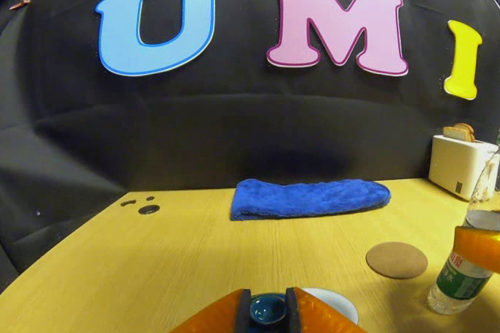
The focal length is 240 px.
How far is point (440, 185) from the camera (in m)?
0.58
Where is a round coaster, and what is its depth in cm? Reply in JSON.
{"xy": [397, 261], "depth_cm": 29.2}
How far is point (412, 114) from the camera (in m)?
0.54
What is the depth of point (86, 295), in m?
0.22
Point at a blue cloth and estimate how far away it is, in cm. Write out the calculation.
Pixel: (264, 200)
Endpoints: (233, 199), (389, 199)
Apparent span = 389 - 233 = 156 px
Real span ≈ 35.6 cm
Depth = focal length × real span / apparent span = 240 × 35.6 / 156 = 54.8 cm
